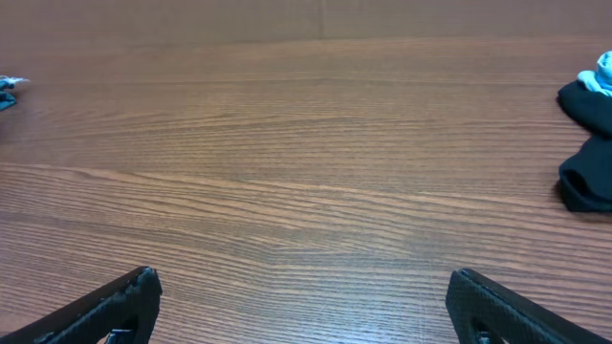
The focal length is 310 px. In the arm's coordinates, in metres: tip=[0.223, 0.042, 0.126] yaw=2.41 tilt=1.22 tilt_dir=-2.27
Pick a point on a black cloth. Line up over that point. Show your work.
Black cloth: at (598, 167)
Spot straight below the gripper: below the image
Error right in the image ≈ 0.243 m
Error up in the image ≈ 0.148 m
Image right, in the arm's axes = (cos(yaw), sin(yaw)) = (cos(2.41), sin(2.41)) = (-0.744, 0.668)
Image up, in the arm's axes = (-sin(yaw), cos(yaw)) = (-0.668, -0.744)
Move = error right × image right + error up × image up = 0.243 × (-0.744, 0.668) + 0.148 × (-0.668, -0.744) = (-0.280, 0.052) m
New position = tip + move = (0.223, 0.042) + (-0.280, 0.052) = (-0.057, 0.094) m
Length of the move = √((-0.280)² + 0.052²) = 0.285 m
Lined up to begin with (within 0.02 m)? 0.285 ≥ 0.02, so no
